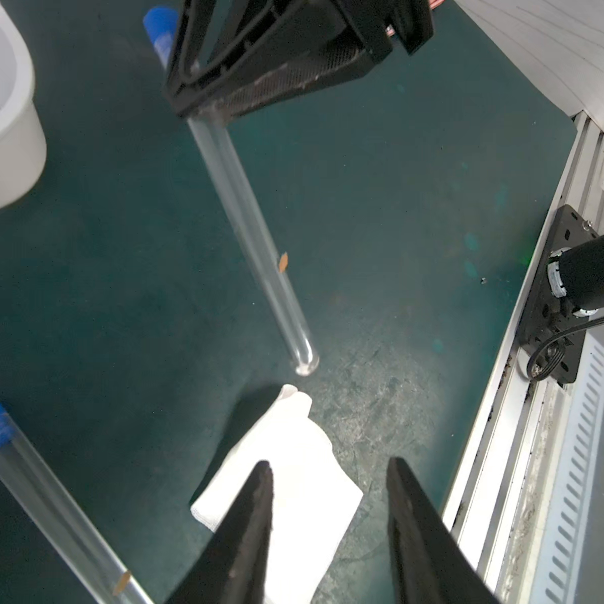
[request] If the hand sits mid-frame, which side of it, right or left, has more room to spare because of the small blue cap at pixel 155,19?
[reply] right
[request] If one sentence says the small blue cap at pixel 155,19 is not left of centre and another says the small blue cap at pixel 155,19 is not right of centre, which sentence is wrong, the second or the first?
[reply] the first
